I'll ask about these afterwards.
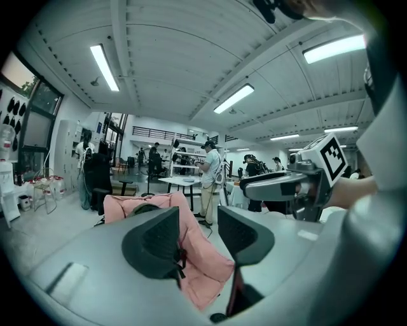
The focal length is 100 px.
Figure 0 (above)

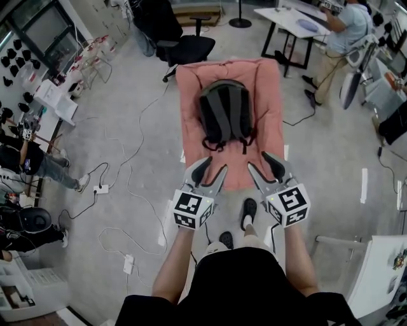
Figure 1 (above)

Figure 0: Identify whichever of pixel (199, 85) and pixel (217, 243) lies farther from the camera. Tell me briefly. For pixel (199, 85) versus pixel (217, 243), the deeper object is pixel (199, 85).
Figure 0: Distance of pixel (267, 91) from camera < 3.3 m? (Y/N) Y
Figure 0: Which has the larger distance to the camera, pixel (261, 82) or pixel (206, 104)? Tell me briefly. Ranking pixel (261, 82) and pixel (206, 104) by depth, the farther comes out as pixel (206, 104).
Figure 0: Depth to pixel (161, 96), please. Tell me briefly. The distance between the lens and pixel (161, 96) is 2.35 m.
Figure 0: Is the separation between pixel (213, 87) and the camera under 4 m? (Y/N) Y
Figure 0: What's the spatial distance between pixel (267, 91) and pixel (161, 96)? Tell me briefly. As the crow flies, pixel (267, 91) to pixel (161, 96) is 2.77 m.
